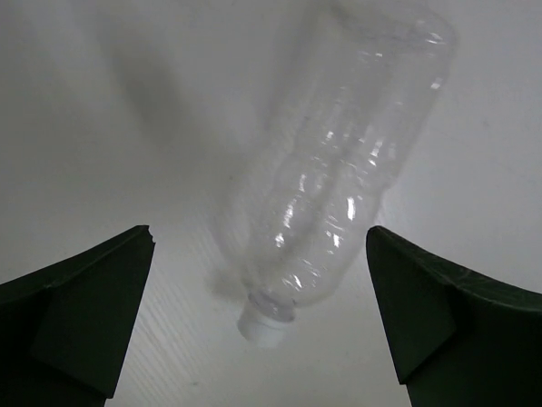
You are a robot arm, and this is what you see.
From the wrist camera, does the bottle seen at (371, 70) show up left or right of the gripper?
Right

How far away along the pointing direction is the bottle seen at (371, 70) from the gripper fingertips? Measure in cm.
12.5 centimetres

